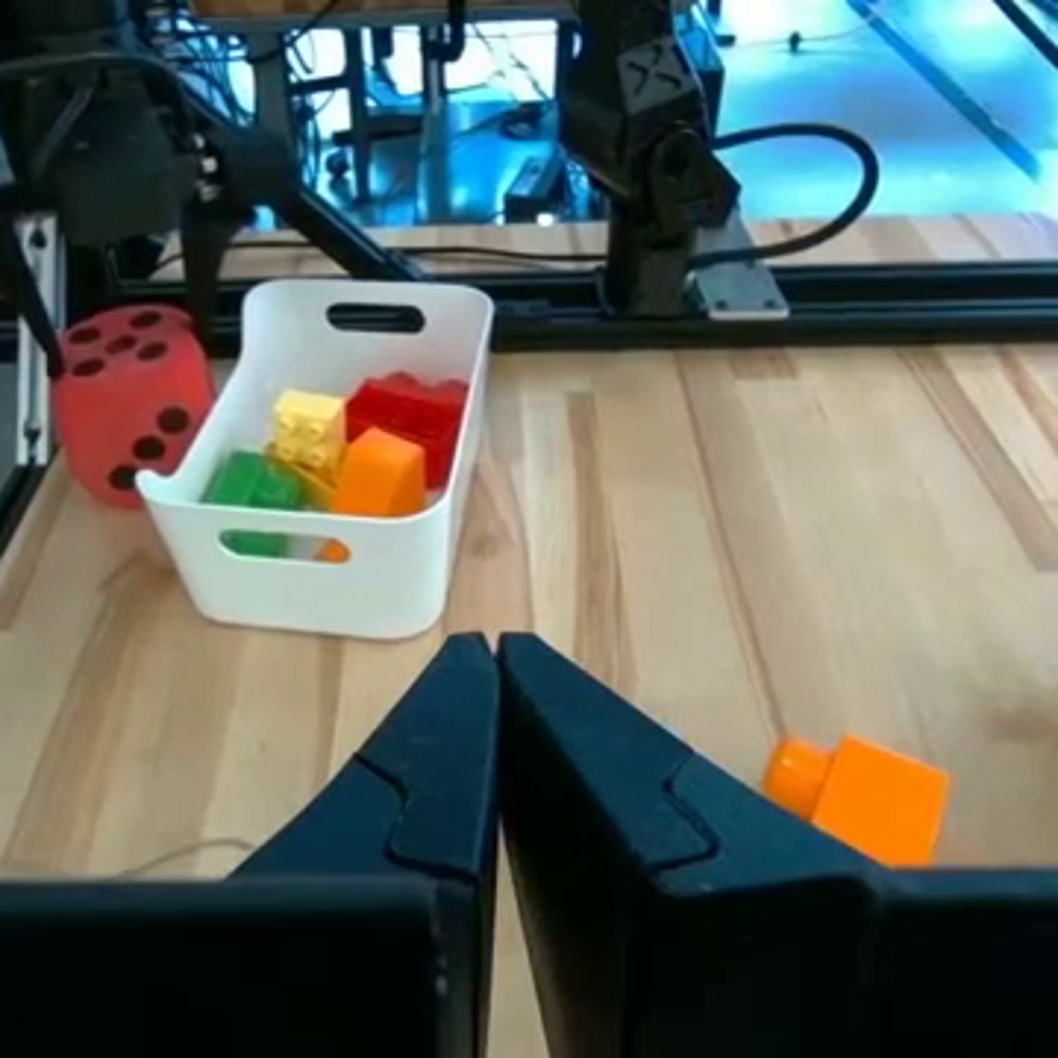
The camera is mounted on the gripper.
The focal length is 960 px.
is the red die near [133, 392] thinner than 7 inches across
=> Yes
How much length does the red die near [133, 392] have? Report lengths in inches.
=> 4.3 inches
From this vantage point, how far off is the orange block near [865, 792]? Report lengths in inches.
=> 13.2 inches
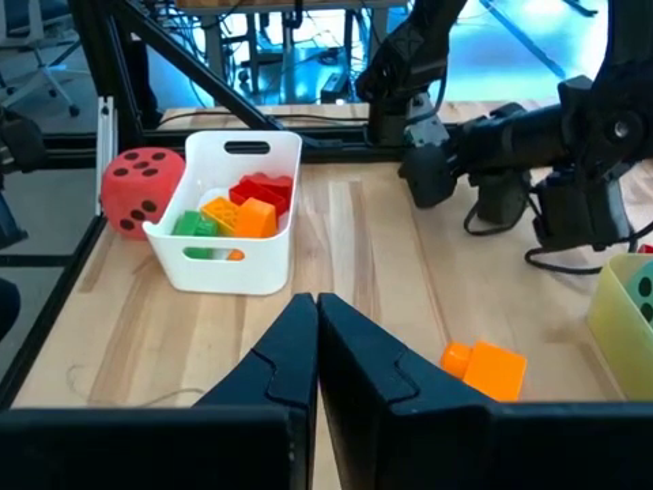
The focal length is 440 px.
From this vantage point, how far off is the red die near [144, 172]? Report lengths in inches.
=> 18.7 inches
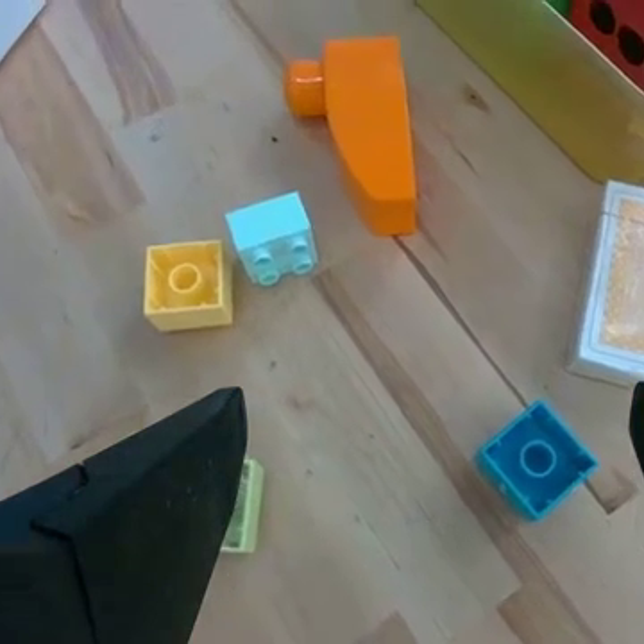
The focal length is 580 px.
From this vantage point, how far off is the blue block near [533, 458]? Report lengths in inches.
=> 8.6 inches
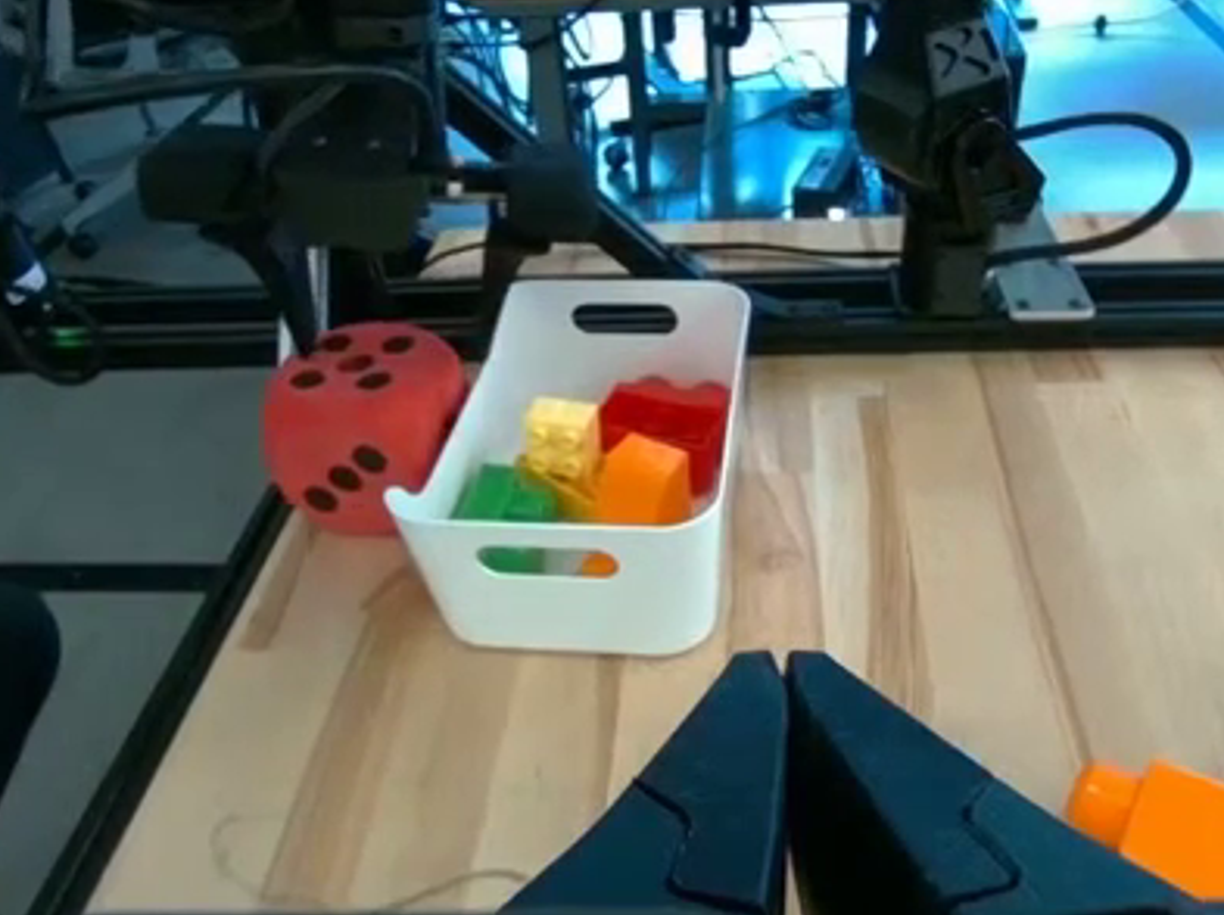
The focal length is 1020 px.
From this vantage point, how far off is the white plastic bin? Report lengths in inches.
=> 16.4 inches
